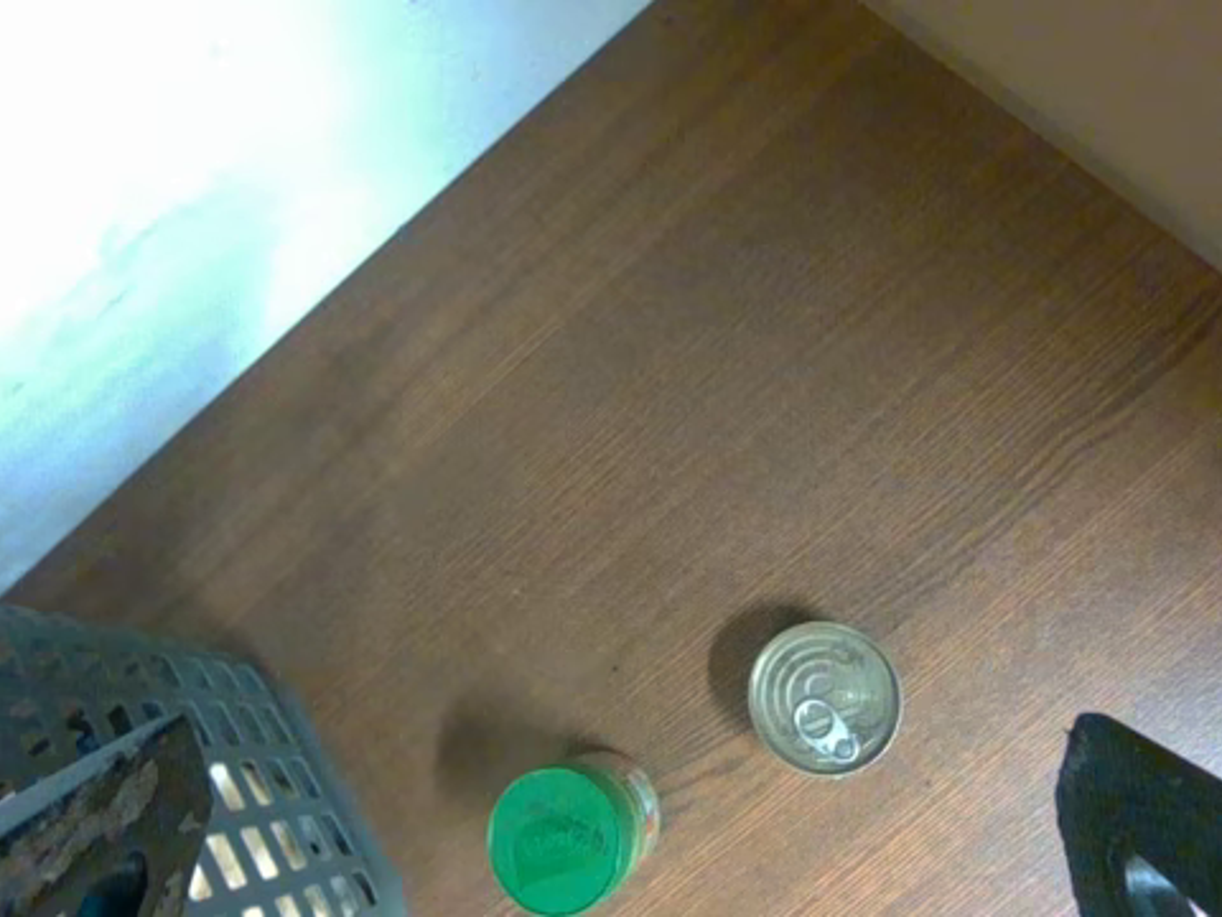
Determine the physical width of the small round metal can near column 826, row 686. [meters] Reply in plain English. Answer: The estimated width of the small round metal can near column 826, row 686 is 0.074 meters.
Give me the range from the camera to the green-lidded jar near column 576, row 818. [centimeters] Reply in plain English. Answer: Along the camera's viewing axis, the green-lidded jar near column 576, row 818 is 37.9 centimeters out.
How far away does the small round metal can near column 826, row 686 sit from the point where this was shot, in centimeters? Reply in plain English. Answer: The small round metal can near column 826, row 686 is at a depth of 41.7 centimeters.
